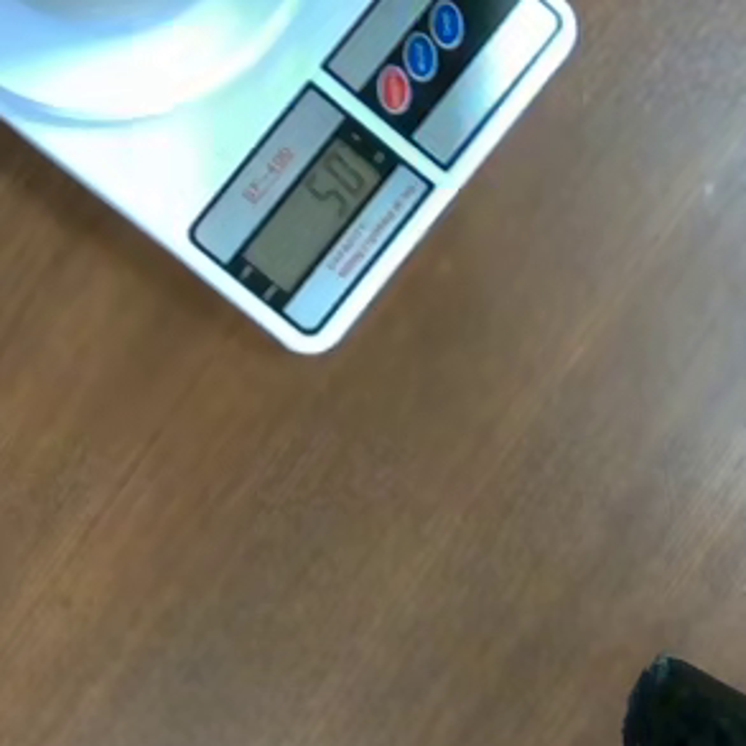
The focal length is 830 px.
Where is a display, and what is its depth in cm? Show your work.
Location: (337, 187)
Opposite edges: (265, 274), (360, 157)
Size in the image = sqrt((360 - 265)**2 + (274 - 157)**2) = 151 px
True size ~ 5.1 cm
Depth = focal length * true size / size in the image = 830 * 5.1 / 151 = 28.0 cm
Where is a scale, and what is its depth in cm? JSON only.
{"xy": [281, 98], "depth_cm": 27.9}
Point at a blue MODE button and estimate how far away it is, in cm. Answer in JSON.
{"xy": [444, 16], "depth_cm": 28.1}
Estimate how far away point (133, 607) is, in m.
0.295
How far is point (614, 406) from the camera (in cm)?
29.2
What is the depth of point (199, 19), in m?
0.264
